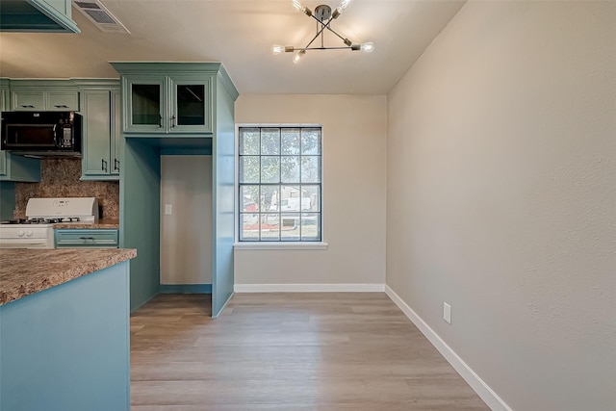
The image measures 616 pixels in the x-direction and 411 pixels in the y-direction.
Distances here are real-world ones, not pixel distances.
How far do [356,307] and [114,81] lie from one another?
3620mm

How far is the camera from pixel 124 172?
2820 millimetres

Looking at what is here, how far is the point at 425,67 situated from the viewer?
2439mm

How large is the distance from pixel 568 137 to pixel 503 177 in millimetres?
384

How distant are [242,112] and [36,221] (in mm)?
2496

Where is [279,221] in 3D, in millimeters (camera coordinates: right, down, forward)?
(-382, 220, 3727)

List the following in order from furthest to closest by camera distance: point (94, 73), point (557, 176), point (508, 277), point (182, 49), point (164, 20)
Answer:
point (94, 73) → point (182, 49) → point (164, 20) → point (508, 277) → point (557, 176)

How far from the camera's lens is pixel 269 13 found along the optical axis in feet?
6.57

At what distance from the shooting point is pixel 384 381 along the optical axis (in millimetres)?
1810

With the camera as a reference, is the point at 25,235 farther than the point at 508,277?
Yes

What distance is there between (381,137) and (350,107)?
1.81 feet

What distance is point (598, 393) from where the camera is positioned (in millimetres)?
1015

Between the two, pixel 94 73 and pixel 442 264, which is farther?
pixel 94 73

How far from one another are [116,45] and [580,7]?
3096 millimetres

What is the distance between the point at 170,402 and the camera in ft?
5.30

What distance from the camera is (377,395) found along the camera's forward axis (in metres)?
1.69

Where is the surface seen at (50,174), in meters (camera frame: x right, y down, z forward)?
(-3.10, -0.37, 3.33)

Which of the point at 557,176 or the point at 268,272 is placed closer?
the point at 557,176

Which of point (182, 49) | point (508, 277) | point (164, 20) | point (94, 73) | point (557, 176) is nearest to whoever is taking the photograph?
point (557, 176)

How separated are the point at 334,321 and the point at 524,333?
5.45 feet

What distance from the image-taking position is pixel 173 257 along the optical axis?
356cm

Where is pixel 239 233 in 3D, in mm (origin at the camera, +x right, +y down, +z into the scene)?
(-917, 372, 3695)

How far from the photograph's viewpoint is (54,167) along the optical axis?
11.0ft
